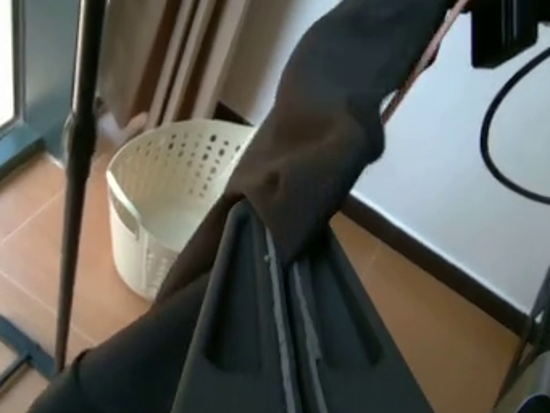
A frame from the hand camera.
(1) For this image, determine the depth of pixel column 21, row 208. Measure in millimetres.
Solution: Approximately 1336mm.
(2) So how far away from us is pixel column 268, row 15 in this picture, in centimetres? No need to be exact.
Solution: I'd say 145cm.
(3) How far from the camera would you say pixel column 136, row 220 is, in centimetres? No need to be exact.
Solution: I'd say 100cm.
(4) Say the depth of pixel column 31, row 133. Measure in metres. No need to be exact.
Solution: It's about 1.44m away.
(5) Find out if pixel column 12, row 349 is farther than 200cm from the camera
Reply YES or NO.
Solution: NO
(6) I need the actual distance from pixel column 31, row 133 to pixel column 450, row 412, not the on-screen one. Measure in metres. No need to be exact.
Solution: The distance is about 1.40m.
